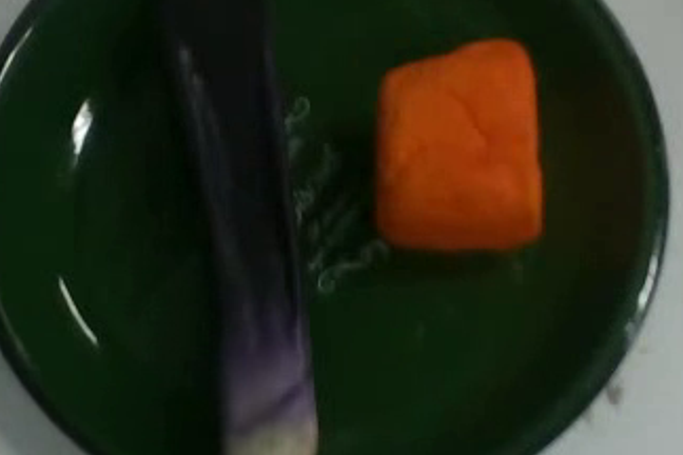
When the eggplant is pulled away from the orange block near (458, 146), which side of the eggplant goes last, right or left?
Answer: right
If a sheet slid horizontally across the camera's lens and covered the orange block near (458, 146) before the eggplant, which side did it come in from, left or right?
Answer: right
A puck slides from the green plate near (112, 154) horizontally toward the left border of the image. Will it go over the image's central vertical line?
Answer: no
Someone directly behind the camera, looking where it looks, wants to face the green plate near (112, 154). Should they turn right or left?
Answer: left
